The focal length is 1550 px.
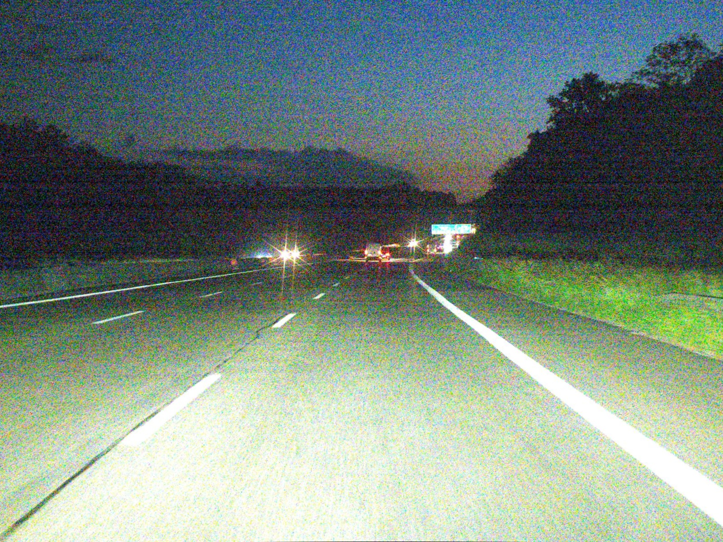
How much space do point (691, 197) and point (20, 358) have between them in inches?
1337

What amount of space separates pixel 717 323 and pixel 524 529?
15560 millimetres

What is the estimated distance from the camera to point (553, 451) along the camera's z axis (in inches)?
464

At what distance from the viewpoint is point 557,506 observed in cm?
922

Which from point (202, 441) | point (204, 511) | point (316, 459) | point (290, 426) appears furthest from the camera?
point (290, 426)

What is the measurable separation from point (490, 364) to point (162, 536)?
12.8 metres

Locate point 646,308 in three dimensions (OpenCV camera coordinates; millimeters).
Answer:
(5675, 735, 30703)

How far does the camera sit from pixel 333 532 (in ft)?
27.3

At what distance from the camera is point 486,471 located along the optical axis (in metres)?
10.6

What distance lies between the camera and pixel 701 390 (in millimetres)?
17153

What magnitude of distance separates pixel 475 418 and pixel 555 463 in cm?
267

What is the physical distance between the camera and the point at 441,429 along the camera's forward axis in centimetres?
1314

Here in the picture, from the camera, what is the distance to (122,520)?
8.46m

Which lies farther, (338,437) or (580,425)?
(580,425)

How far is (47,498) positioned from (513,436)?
452 centimetres

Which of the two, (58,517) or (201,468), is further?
(201,468)

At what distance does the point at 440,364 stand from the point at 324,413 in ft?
20.1

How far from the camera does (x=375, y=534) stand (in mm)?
8193

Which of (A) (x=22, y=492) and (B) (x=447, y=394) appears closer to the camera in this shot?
(A) (x=22, y=492)

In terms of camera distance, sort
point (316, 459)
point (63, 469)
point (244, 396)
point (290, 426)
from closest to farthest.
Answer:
1. point (63, 469)
2. point (316, 459)
3. point (290, 426)
4. point (244, 396)

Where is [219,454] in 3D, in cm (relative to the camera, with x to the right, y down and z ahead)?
(-103, 132, 1125)

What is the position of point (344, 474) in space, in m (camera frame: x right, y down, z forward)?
(-0.11, 1.37, 10.47)

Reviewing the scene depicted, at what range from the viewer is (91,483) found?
32.3 feet
